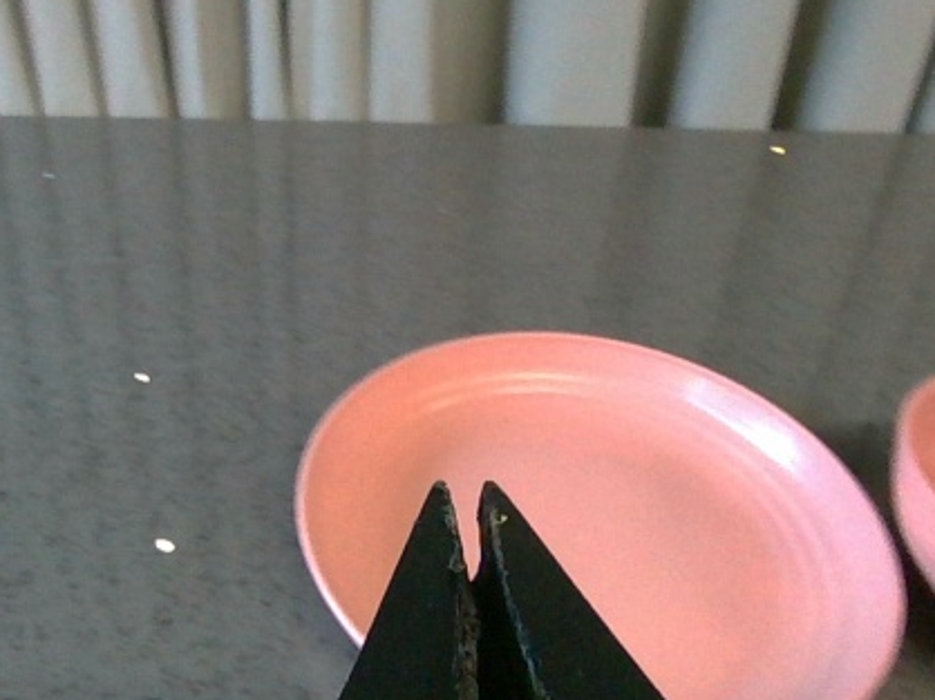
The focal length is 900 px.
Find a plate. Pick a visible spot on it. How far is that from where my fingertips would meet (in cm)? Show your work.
Where the fingertips would meet: at (444, 496), depth ≈ 10.2 cm
Plate: at (716, 535), depth ≈ 31.6 cm
Ahead = object depth - fingertip depth = 31.6 - 10.2 = 21.4 cm
Right of the fingertips ≈ 11.6 cm
Down from the fingertips ≈ 5.9 cm
Distance = √(ahead² + right² + down²) = √(21.4² + 11.6² + 5.9²) = 25.0 cm
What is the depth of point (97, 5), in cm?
63.1
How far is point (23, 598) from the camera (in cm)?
29.5
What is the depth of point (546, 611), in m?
0.076
